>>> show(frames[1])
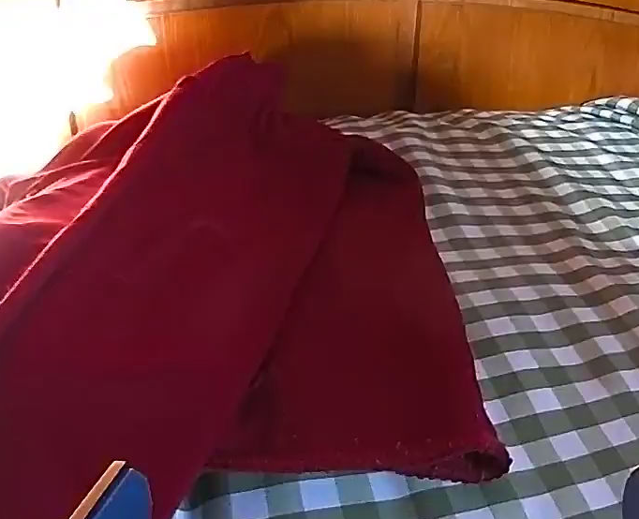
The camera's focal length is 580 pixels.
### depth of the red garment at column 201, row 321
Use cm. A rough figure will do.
26 cm

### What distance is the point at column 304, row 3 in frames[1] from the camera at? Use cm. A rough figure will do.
61 cm

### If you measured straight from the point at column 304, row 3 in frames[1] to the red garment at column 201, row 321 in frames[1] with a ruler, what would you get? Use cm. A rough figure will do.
47 cm

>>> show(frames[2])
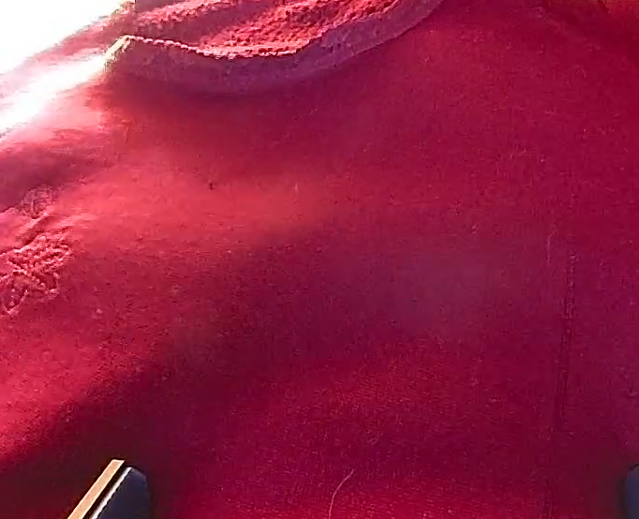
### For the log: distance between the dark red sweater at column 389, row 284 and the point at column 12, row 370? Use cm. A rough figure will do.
9 cm

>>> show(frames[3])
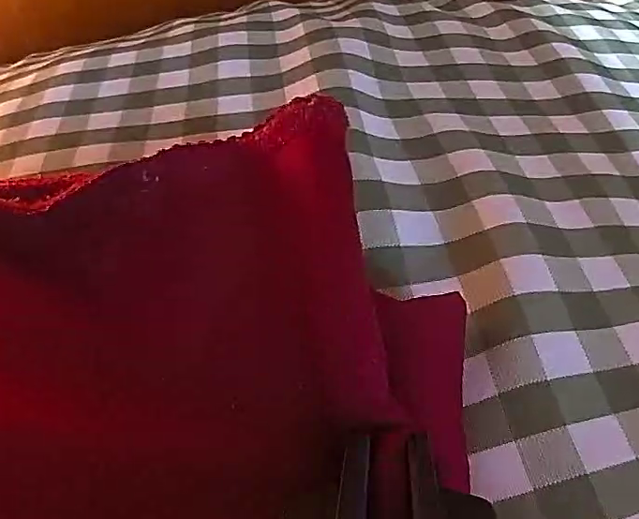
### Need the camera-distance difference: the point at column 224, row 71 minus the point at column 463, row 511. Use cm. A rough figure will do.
18 cm

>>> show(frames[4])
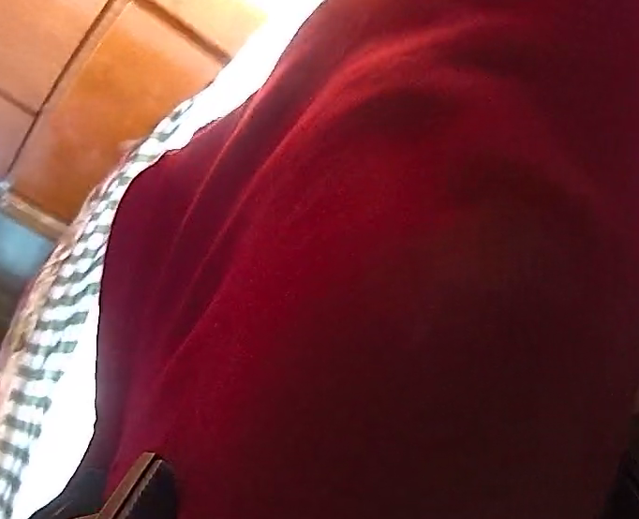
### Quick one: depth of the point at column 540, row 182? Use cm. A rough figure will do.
10 cm

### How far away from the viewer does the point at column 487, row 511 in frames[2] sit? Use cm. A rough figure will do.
9 cm

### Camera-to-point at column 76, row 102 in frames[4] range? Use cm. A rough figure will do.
77 cm

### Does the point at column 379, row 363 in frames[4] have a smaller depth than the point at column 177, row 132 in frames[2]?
yes

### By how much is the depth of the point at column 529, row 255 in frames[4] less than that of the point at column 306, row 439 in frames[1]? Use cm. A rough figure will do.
14 cm

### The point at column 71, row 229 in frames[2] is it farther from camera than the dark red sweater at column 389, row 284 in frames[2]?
yes

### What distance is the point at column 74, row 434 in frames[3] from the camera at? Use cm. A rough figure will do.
12 cm

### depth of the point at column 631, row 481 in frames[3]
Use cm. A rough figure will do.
12 cm

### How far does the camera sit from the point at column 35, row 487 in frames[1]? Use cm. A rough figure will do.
19 cm

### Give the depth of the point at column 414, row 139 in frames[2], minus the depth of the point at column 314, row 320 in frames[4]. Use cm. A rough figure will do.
6 cm

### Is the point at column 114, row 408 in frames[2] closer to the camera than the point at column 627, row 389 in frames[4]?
no

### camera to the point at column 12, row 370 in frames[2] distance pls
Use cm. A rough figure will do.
12 cm

